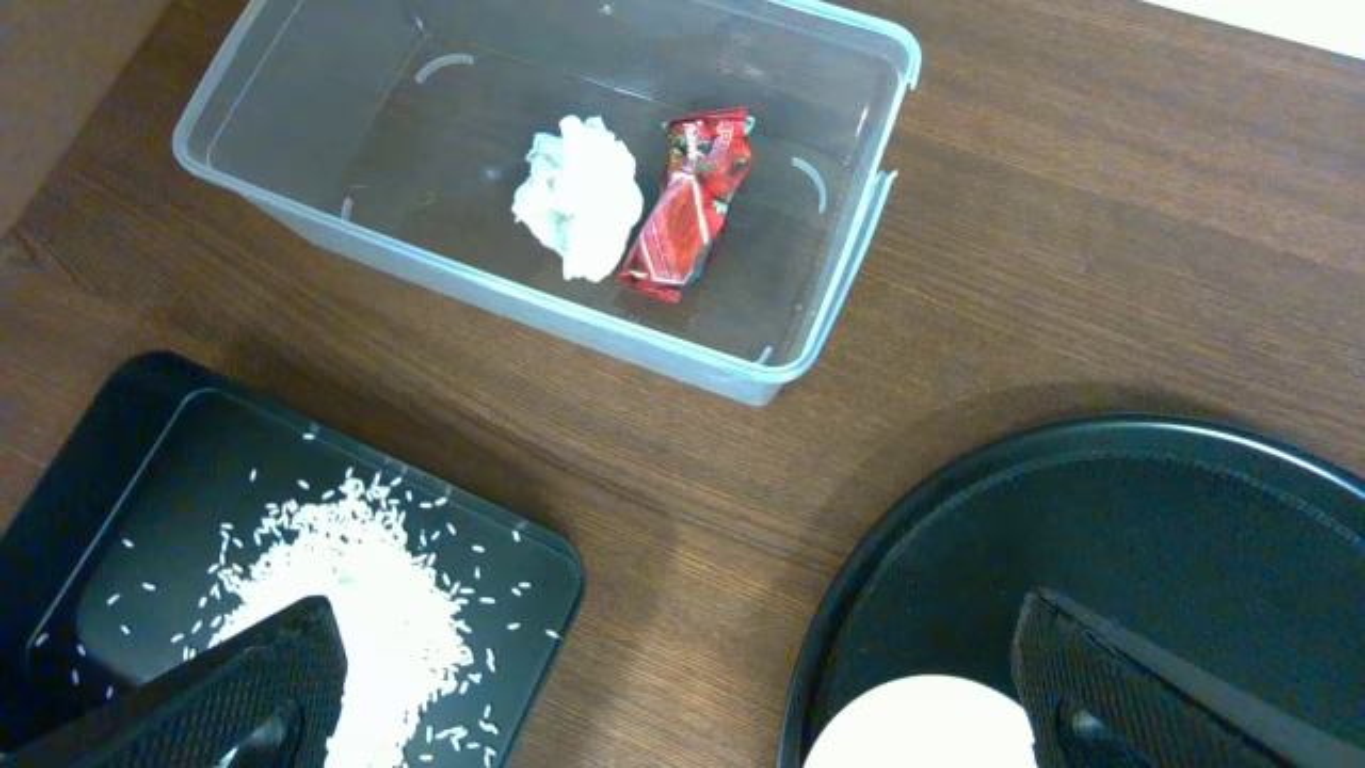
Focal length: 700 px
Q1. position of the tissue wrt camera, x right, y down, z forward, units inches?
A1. (-2.2, -3.9, 14.7)

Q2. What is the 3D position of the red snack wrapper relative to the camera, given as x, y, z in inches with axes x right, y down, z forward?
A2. (0.6, -5.6, 15.5)

